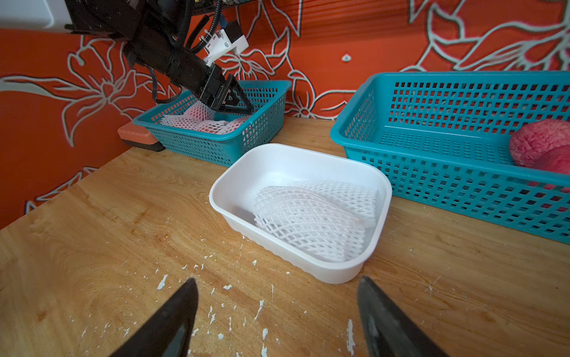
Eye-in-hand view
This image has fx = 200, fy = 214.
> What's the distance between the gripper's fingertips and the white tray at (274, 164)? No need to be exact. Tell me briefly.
The white tray is 12 in away.
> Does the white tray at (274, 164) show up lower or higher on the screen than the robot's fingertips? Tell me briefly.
The white tray at (274, 164) is higher in the photo.
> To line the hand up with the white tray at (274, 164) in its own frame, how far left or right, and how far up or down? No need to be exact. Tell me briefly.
Go 1 in to the left and 3 in down.
